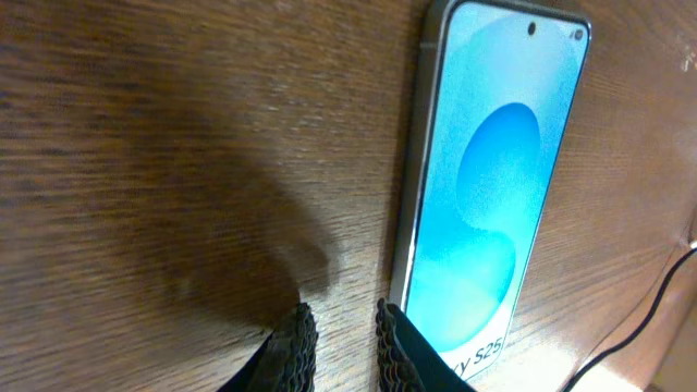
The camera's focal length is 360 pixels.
Q: In the gripper's camera frame: up or down to point at the phone at (x=504, y=49)?
A: Up
Q: left/right distance from the fingertips to the phone at (x=504, y=49)
A: Right: 1.7 inches
Q: How far forward, along the gripper's axis, is the phone at (x=504, y=49) from the tips of the jaws?
A: 1.2 inches
